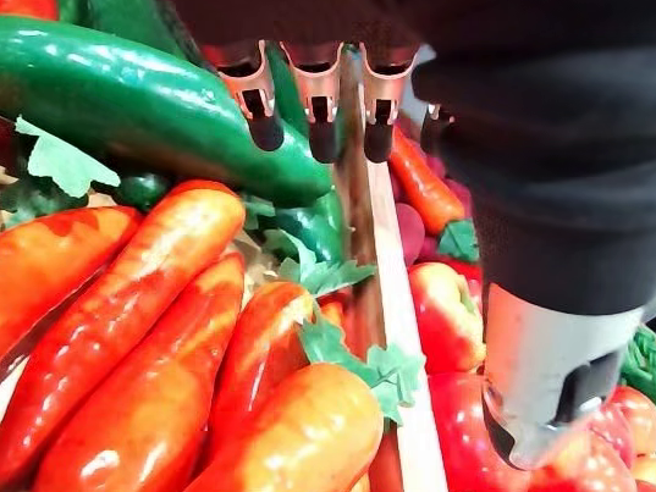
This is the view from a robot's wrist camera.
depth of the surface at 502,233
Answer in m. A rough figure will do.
Roughly 0.06 m from the viewpoint.
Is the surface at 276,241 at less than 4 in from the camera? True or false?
false
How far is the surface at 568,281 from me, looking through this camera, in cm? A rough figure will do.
About 6 cm.
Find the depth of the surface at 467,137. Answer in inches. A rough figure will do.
2 in.
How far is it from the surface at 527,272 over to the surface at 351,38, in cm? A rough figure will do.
Best guess: 6 cm.
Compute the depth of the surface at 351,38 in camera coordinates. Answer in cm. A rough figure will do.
Approximately 8 cm.
